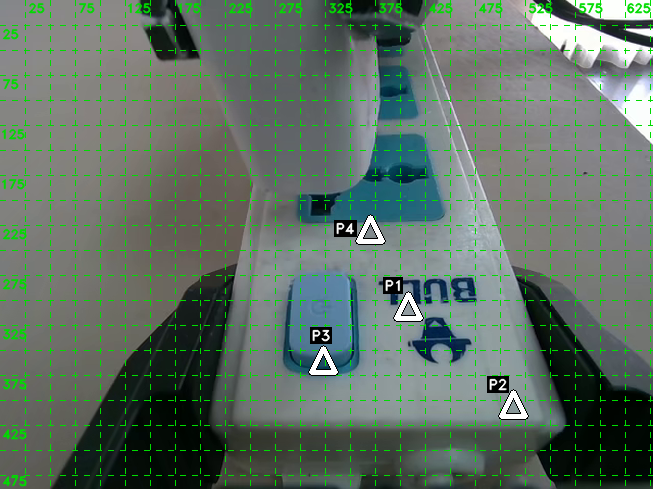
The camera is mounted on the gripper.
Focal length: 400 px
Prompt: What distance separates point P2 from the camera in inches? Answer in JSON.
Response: {"value_in": 2.5}

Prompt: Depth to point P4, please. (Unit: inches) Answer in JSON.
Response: {"value_in": 3.5}

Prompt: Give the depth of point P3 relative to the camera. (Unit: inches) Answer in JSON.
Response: {"value_in": 2.7}

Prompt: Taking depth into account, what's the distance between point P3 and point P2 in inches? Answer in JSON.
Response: {"value_in": 1.2}

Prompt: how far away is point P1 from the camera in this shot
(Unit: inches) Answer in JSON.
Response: {"value_in": 3.0}

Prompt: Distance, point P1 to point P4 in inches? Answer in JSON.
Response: {"value_in": 0.8}

